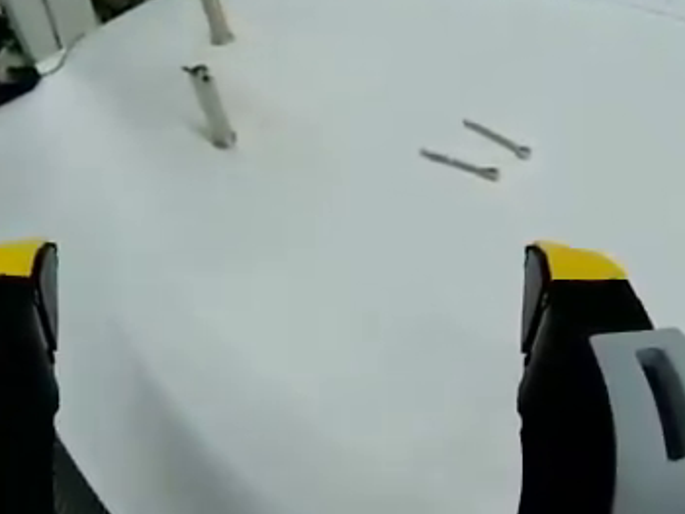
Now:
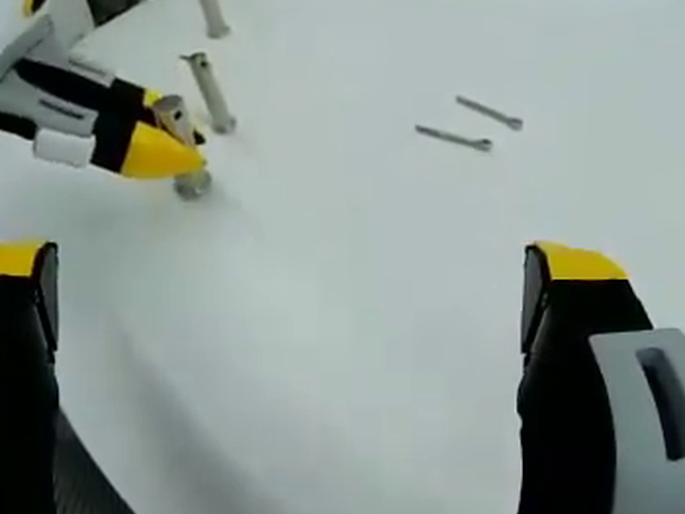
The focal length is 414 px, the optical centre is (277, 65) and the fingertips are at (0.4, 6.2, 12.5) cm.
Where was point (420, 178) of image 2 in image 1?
[424, 204]
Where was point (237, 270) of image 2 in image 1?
[236, 287]
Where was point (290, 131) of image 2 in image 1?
[293, 148]
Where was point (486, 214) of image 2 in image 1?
[491, 241]
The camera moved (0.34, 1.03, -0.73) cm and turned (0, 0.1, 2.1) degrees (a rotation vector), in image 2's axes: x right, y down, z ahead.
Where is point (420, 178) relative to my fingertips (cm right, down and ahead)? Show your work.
In image 1: (424, 204)
Lens distortion: too large to triangulate
Estimated depth ≈ 22.0 cm
Right of the camera ≈ 8.2 cm
Down from the camera ≈ 6.5 cm
Offset = (right, down, depth) - fingertips = (8.2, 6.5, 22.0) - (0.4, 6.2, 12.5) = (7.8, 0.3, 9.5) cm
Between the fingers? no
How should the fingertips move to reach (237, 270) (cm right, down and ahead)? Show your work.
In image 1: (236, 287)
Lens distortion: too large to triangulate
Estimated depth ≈ 19.8 cm
Right of the camera ≈ -2.1 cm
Down from the camera ≈ 10.8 cm
Offset = (right, down, depth) - fingertips = (-2.1, 10.8, 19.8) - (0.4, 6.2, 12.5) = (-2.5, 4.6, 7.3) cm
Between the fingers? no
